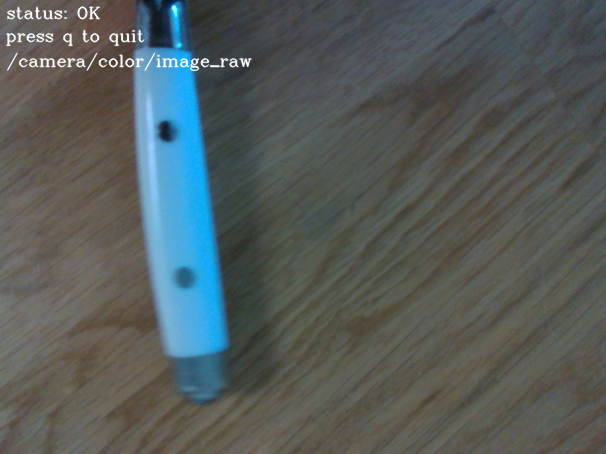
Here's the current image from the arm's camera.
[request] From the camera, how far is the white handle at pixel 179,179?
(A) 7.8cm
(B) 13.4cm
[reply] (B)
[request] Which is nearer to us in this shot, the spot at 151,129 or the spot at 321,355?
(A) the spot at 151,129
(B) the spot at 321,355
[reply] (A)
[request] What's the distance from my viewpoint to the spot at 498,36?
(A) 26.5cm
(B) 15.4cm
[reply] (B)
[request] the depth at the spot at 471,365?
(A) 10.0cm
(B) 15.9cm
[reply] (B)
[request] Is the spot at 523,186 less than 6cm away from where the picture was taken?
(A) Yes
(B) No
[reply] (B)
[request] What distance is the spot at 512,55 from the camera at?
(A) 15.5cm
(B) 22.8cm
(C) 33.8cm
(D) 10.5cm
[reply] (A)
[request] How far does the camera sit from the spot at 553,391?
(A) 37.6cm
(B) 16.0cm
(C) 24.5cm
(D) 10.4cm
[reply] (B)
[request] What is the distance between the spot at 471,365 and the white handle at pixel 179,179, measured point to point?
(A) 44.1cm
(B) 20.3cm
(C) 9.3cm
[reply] (C)
